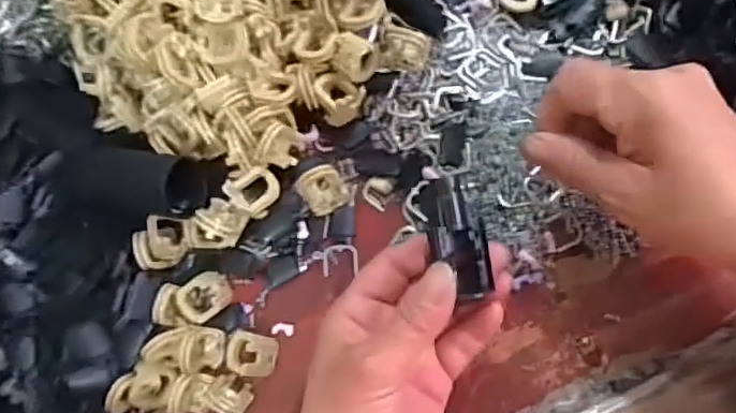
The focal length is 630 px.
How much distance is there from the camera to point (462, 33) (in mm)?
340

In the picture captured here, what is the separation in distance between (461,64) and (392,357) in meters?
0.170

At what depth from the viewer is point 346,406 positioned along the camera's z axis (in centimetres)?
23.8

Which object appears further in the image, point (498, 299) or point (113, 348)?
point (113, 348)

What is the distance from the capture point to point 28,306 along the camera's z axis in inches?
12.89

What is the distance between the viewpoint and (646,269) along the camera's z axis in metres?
0.305

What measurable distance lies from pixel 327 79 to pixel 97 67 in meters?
0.121

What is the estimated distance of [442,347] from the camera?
28.6 cm

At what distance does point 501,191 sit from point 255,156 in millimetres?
128

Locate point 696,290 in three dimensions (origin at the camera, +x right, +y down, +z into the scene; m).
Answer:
(0.167, 0.042, 0.299)

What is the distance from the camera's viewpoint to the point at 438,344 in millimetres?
286

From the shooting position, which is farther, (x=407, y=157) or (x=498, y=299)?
(x=407, y=157)

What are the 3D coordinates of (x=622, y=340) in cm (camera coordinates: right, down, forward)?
(13.1, 6.9, 30.5)

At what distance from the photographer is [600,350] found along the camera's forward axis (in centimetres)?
30.7

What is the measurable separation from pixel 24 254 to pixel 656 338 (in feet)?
1.053

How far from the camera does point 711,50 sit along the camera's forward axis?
0.932ft

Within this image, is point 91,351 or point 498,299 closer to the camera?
point 498,299

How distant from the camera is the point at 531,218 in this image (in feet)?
1.045

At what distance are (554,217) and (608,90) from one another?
0.313 feet

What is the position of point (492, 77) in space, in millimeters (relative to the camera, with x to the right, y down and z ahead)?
(67, -68, 332)

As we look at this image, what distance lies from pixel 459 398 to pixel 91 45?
0.887ft
